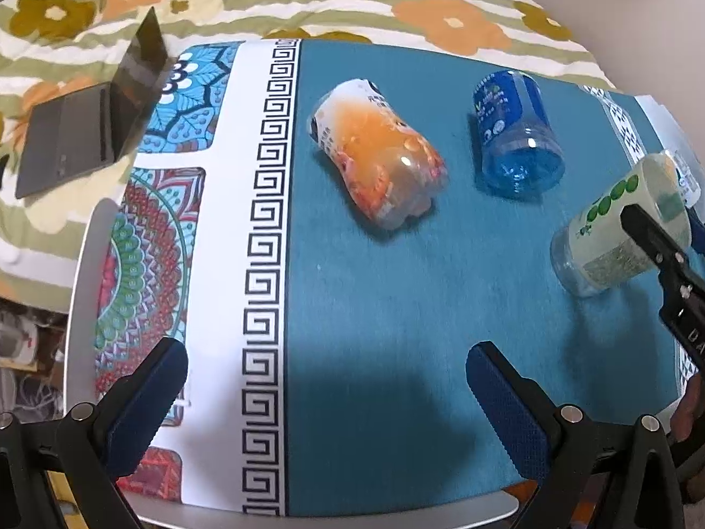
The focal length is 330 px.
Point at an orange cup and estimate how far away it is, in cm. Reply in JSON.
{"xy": [379, 154], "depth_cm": 17.7}
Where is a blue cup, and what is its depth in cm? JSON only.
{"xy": [516, 133], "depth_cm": 18.8}
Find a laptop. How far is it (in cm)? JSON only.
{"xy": [89, 122], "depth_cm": 48.4}
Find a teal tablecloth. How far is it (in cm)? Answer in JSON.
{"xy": [374, 321], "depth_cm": 19.8}
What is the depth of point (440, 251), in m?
0.22
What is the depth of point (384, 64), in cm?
28.2
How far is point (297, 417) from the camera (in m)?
0.17
